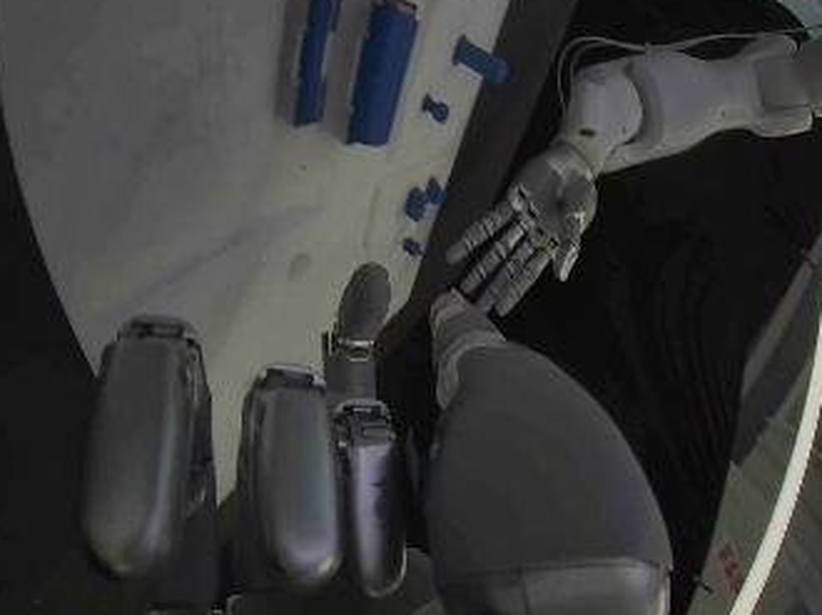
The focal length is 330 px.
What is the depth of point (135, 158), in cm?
9.5
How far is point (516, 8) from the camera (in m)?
0.293
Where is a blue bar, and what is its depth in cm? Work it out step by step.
Pixel: (392, 36)
Edge pixels: (365, 144), (398, 3)
Span in pixels = sqrt((398 - 365)^2 + (144 - 3)^2) = 145 px
Physical span: about 6.6 cm
Depth = focal length * physical span / span in pixels = 330 * 6.6 / 145 = 15.0 cm
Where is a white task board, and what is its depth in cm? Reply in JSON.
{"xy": [262, 222], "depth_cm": 17.5}
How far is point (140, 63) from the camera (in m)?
0.078
